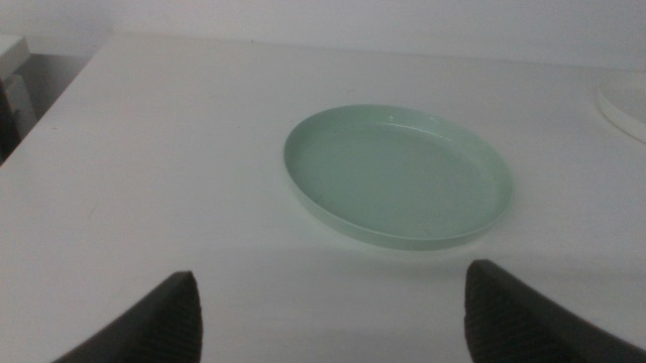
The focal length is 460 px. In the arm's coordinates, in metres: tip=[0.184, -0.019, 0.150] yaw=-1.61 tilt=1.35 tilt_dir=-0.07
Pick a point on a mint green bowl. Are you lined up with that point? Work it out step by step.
Mint green bowl: pixel (398, 173)
Going straight down, the gripper lands: below the image
Offset right in the image: about 0.072 m
Offset up in the image: about 0.236 m
Image right, in the arm's axes = (cos(yaw), sin(yaw)) = (cos(-1.61), sin(-1.61)) = (-0.039, -0.999)
Image up, in the arm's axes = (-sin(yaw), cos(yaw)) = (0.999, -0.039)
Move = offset right * image right + offset up * image up = 0.072 * (-0.039, -0.999) + 0.236 * (0.999, -0.039) = (0.233, -0.081) m
Goal = tip + move = (0.184, -0.019) + (0.233, -0.081) = (0.417, -0.100) m
Distance to move = sqrt(0.233^2 + (-0.081)^2) = 0.247 m
Lined up (within 0.02 m)? 0.247 >= 0.02, so no
